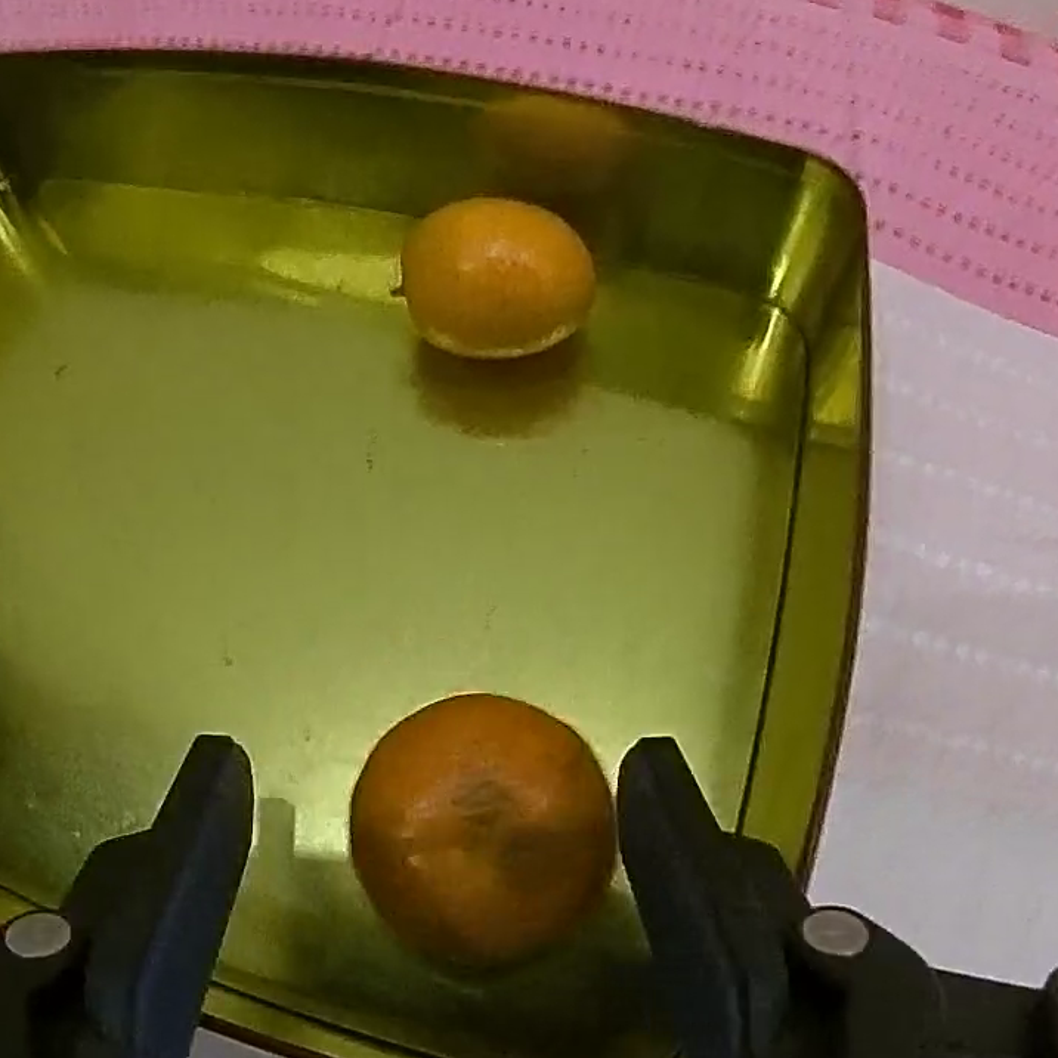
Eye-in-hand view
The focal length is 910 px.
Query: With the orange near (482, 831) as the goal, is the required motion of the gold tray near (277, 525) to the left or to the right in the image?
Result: right
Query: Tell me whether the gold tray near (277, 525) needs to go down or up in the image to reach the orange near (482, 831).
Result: down
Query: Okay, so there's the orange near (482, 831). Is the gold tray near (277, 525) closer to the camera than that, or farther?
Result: farther
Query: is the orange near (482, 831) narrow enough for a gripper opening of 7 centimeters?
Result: yes
